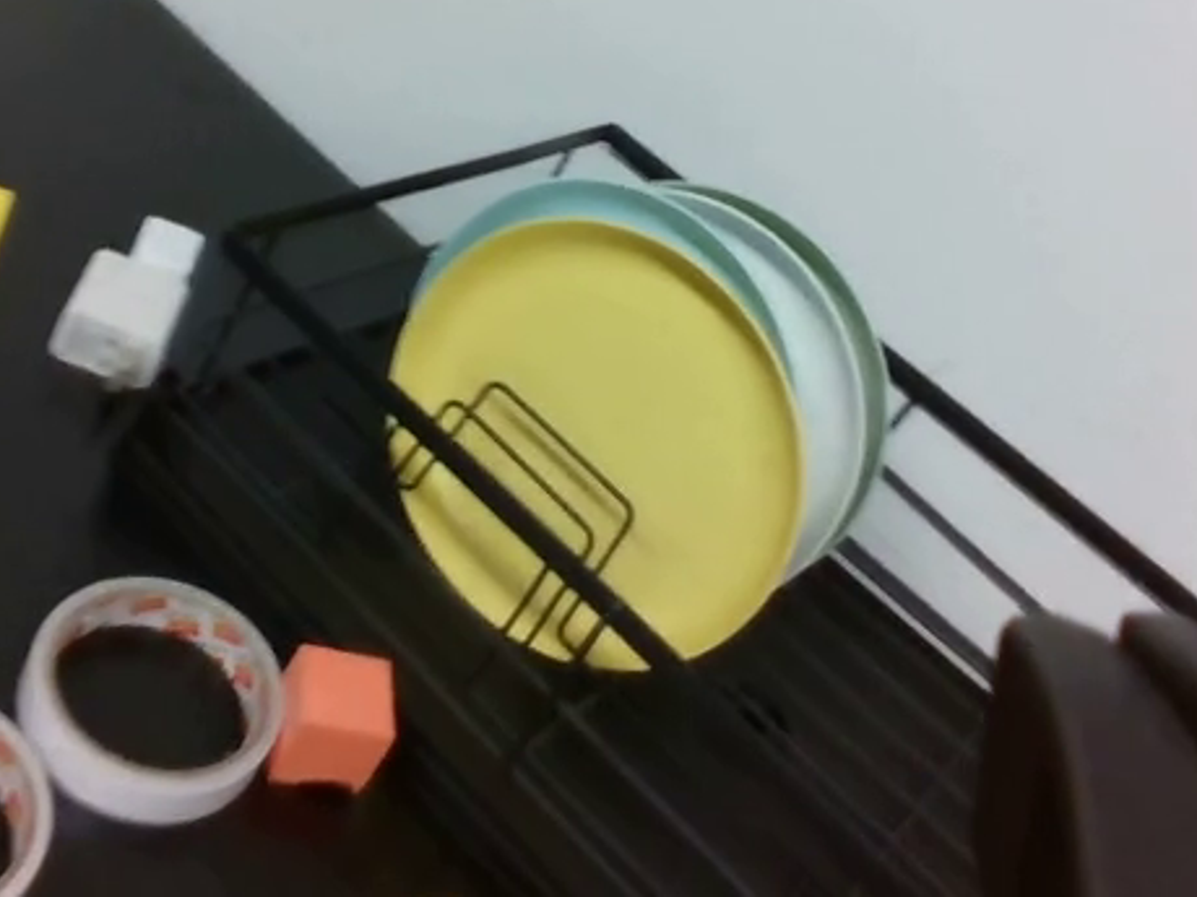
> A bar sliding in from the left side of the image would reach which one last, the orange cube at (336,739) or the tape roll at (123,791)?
the orange cube
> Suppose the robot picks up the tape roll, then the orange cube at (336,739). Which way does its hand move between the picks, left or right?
right
